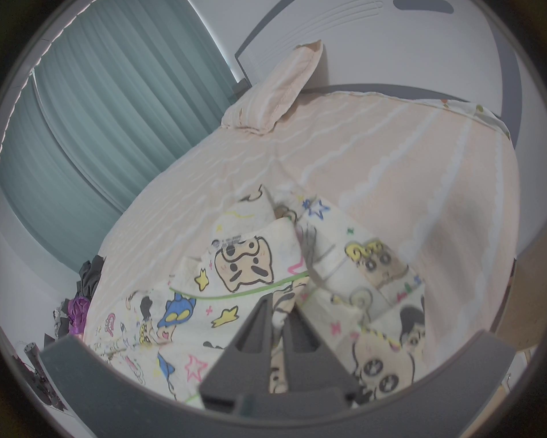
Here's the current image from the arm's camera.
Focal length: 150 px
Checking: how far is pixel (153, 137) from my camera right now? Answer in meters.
1.025m

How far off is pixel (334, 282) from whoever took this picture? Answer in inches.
4.2in

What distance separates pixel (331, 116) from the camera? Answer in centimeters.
30.4cm

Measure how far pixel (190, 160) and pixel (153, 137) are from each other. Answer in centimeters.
92.2cm

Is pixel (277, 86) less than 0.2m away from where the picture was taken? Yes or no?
no

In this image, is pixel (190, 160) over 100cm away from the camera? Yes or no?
no

